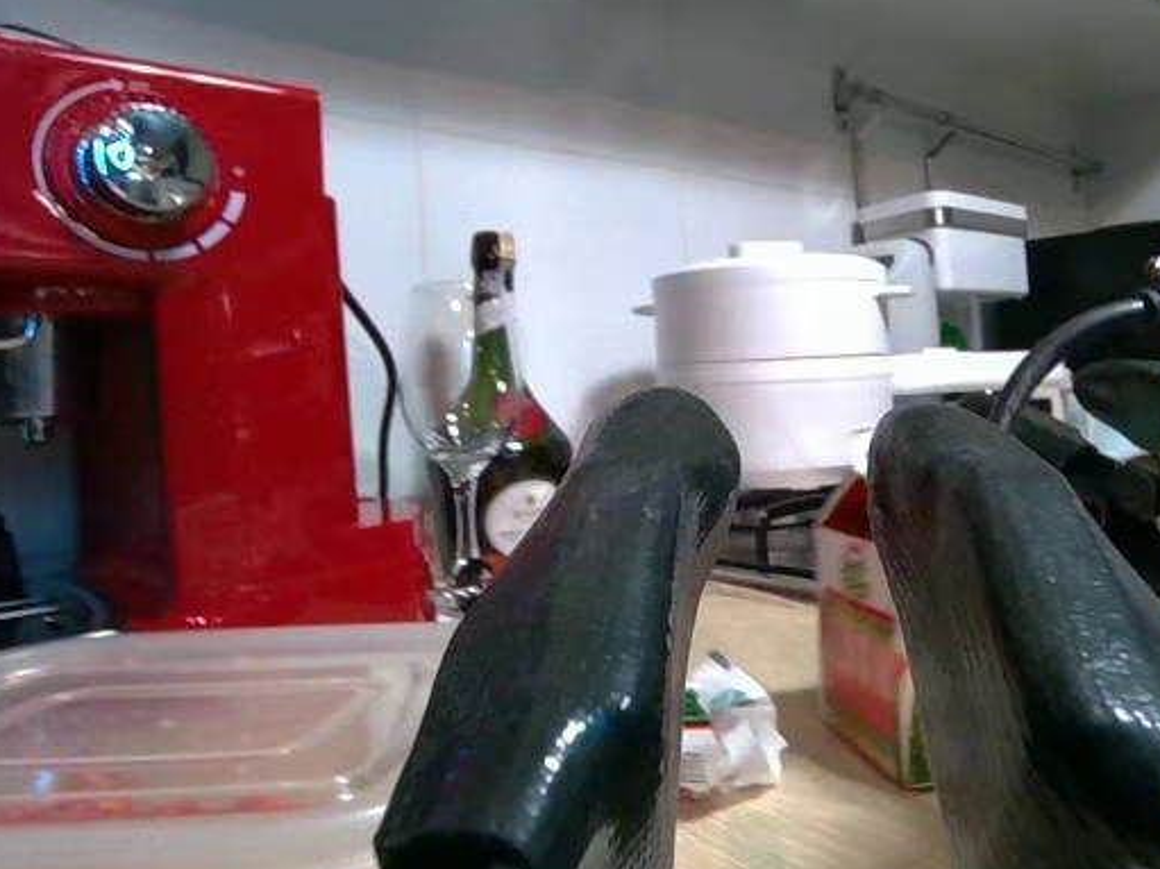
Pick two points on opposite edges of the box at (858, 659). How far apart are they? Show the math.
Actual size: about 9.0 cm
Endpoints: (827, 501), (881, 771)
Apparent size = sqrt((881 - 827)^2 + (771 - 501)^2) = 275 px
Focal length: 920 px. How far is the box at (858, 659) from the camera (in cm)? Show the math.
Distance from the camera = focal length * actual size / apparent size = 920 * 9.0 / 275 = 30.1 cm
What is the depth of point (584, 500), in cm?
7.4
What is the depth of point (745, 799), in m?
0.28
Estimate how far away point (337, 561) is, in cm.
44.0
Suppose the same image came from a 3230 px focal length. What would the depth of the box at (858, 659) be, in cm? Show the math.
Distance from the camera = focal length * actual size / apparent size = 3230 * 9.0 / 275 = 105.7 cm
